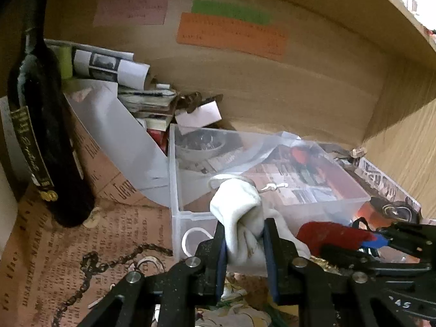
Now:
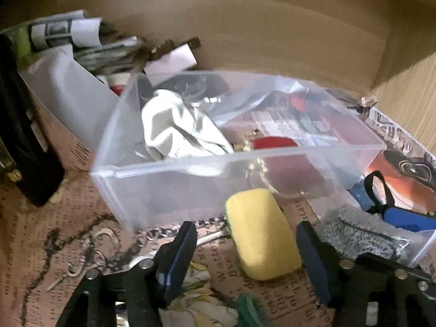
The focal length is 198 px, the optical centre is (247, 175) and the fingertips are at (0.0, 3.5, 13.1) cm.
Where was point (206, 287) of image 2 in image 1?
[244, 300]
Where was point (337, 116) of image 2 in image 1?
[332, 169]
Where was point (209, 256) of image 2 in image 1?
[240, 280]
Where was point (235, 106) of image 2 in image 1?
[248, 158]
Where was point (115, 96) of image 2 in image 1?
[151, 139]
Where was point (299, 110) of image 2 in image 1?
[299, 162]
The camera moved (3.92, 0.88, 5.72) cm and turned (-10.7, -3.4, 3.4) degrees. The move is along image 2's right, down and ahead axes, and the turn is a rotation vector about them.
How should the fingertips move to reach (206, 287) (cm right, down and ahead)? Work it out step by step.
In image 1: (244, 300)
Lens distortion: too large to triangulate
Depth ≈ 11.1 cm
Right of the camera ≈ -2.6 cm
Down from the camera ≈ 7.3 cm
From the fingertips = (right, down, depth) − fingertips = (-2.6, 7.3, 11.1) − (0.0, 3.5, 13.1) = (-2.6, 3.8, -2.0) cm
If I closed now, would that point be between the fingertips? no
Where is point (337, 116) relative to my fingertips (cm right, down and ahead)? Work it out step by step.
In image 1: (332, 169)
Lens distortion: too large to triangulate
Depth ≈ 23.4 cm
Right of the camera ≈ 12.0 cm
Down from the camera ≈ -7.7 cm
From the fingertips = (right, down, depth) − fingertips = (12.0, -7.7, 23.4) − (0.0, 3.5, 13.1) = (12.0, -11.2, 10.3) cm
If I closed now, would that point be between the fingertips? no
